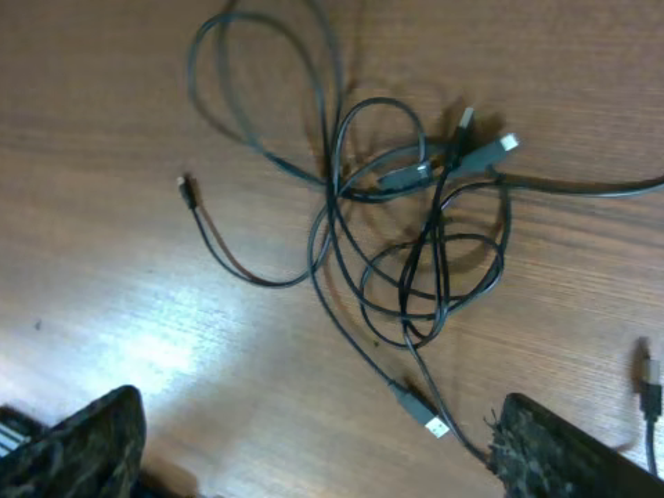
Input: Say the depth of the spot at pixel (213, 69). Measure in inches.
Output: 13.3
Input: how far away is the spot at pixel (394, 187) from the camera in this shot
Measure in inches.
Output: 11.5
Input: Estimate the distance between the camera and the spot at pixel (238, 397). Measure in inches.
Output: 15.1
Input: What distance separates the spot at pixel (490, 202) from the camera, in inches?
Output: 10.7
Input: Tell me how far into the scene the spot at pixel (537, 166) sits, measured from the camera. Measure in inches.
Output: 10.1
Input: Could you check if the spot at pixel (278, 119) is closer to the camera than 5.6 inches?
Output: no
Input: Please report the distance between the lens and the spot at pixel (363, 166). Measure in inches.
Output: 11.8
